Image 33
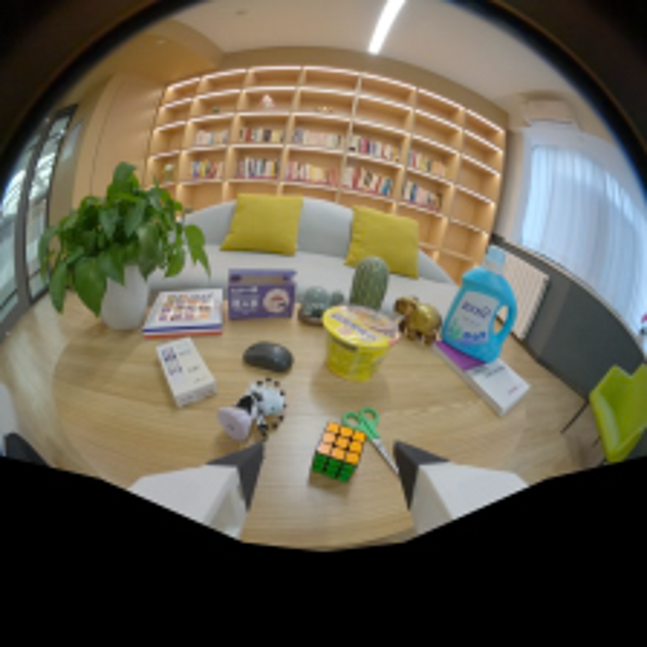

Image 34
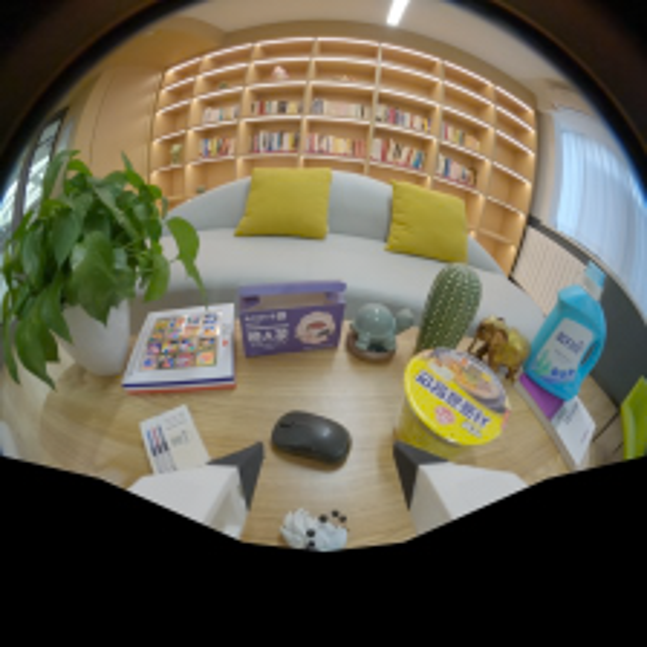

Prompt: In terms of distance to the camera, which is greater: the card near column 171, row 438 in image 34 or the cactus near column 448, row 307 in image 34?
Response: cactus

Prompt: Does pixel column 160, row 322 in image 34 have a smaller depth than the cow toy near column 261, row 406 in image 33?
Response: nope

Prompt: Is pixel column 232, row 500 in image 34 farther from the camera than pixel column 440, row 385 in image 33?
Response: nope

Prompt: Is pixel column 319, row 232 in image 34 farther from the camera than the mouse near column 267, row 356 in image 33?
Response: yep

